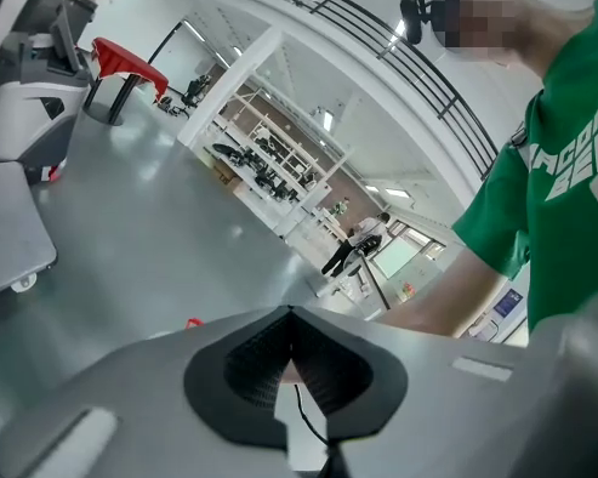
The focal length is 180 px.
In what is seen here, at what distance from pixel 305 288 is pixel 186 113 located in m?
6.300

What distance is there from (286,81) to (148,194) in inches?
195.12

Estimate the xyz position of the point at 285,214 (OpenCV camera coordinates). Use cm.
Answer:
(-22.4, -41.7, 305.6)

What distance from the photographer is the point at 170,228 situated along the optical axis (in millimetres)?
1248

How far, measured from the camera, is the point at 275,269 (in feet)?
6.993

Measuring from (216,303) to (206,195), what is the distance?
1482mm

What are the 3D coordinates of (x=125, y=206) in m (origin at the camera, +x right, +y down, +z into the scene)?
(-1.222, -0.200, 0.981)

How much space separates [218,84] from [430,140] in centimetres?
315.3

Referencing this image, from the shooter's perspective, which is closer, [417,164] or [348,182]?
[417,164]

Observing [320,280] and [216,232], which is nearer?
[216,232]

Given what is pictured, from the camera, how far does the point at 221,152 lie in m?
2.425

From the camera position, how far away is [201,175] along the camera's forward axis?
236.6cm

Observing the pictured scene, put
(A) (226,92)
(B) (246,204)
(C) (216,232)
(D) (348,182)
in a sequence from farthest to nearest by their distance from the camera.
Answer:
1. (D) (348,182)
2. (B) (246,204)
3. (A) (226,92)
4. (C) (216,232)

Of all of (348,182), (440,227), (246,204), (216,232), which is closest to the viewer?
(216,232)

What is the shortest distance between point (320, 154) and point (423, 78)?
16.161ft

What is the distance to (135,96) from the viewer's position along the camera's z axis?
227.6 centimetres

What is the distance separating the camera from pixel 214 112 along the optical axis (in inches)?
88.63

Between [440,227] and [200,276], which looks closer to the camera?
[200,276]

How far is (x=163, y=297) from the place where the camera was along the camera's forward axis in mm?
872

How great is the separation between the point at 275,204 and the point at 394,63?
9.613 feet

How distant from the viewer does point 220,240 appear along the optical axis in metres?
1.675

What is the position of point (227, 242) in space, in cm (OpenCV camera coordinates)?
(-71.3, 3.8, 176.1)

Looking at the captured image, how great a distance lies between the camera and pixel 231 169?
105.09 inches
